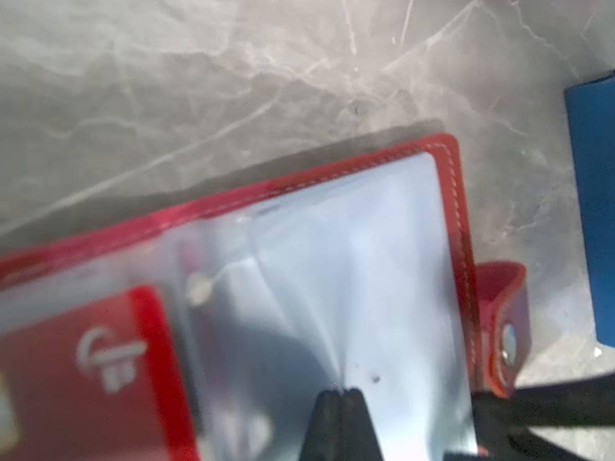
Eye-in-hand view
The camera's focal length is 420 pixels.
Question: Given a maximum fingertip travel of 60mm, is the small blue tray at pixel 607,197 within reach of the gripper?
A) Yes
B) No
Answer: B)

Question: If the card holder at pixel 454,212 were picked up and set down at the small blue tray at pixel 607,197, which way would it have moved across the image: left or right?
A) left
B) right
Answer: B)

